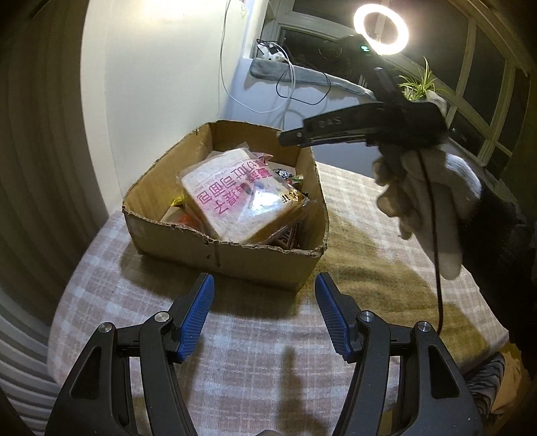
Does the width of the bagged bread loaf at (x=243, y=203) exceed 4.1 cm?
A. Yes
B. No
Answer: A
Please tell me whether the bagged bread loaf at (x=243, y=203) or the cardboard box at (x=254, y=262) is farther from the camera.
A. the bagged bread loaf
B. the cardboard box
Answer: A
